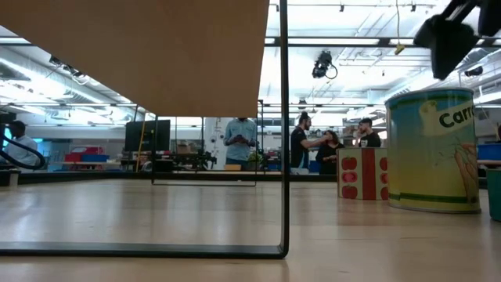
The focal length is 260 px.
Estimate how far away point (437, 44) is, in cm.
29.4
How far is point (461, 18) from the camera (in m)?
0.29
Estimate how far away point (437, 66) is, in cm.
28.3
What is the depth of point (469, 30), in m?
0.31
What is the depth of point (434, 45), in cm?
29.9
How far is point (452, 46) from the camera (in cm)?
29.0
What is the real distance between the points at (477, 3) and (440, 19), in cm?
4.1
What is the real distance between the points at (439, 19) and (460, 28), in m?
0.03
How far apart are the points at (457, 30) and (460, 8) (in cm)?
2.4
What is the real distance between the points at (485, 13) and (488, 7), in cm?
0.5
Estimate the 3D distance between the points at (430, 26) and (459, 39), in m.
0.03
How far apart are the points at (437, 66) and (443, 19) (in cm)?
7.3
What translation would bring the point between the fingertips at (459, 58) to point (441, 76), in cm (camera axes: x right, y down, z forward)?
0.8, 0.9, 3.3
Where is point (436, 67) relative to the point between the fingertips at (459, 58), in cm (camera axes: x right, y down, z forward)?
0.5, -0.1, 3.7
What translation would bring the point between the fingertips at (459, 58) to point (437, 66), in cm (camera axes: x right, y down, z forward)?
0.6, -0.2, 3.7
